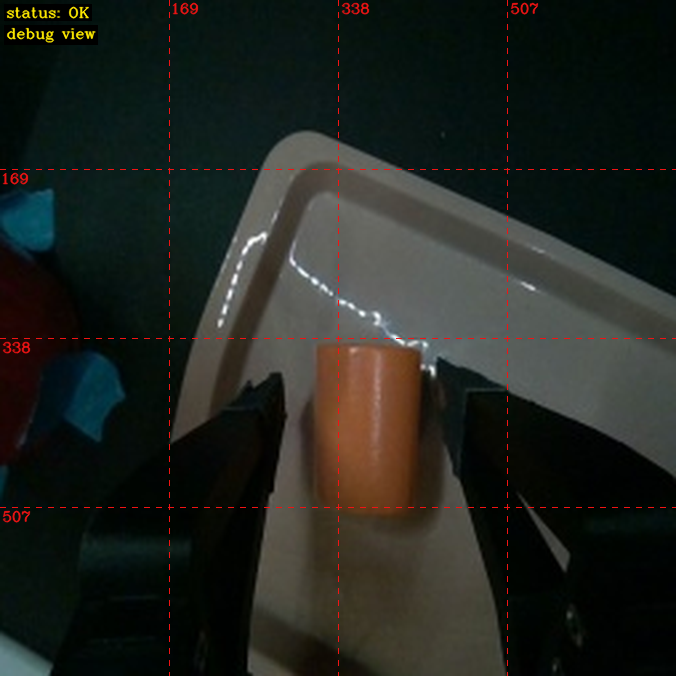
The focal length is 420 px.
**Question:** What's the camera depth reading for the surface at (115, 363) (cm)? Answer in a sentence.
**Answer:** Along the camera's viewing axis, the surface at (115, 363) is 18.3 centimetres out.

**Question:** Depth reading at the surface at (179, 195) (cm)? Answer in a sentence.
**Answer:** The estimated depth of the surface at (179, 195) from the camera is 18.8 centimetres.

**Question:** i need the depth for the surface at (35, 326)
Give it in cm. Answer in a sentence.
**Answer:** The photo places the surface at (35, 326) at a depth of 15.5 centimetres.

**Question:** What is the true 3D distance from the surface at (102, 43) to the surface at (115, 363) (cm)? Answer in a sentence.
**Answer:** Measured in 3D, the distance from the surface at (102, 43) to the surface at (115, 363) is 11.7 centimetres.

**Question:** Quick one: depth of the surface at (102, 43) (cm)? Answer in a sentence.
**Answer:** From the viewpoint of this photo, the surface at (102, 43) is 19.9 centimetres away.

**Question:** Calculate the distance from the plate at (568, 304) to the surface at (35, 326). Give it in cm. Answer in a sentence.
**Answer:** The 3D distance between the plate at (568, 304) and the surface at (35, 326) comes to 20.8 centimetres.

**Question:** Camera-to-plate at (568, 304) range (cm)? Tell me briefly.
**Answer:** The depth of the plate at (568, 304) is 17.0 centimetres.

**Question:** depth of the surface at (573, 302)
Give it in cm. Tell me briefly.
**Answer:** The scene depth at the surface at (573, 302) is 17.0 centimetres.

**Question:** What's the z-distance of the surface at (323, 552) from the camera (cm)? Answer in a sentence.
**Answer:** From where the picture was taken, the surface at (323, 552) is about 16.9 centimetres away.

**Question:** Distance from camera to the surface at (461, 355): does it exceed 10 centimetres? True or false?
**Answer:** true

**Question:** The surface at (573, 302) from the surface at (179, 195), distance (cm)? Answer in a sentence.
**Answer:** In the real scene, the surface at (573, 302) and the surface at (179, 195) are separated by 17.3 centimetres, point to point.

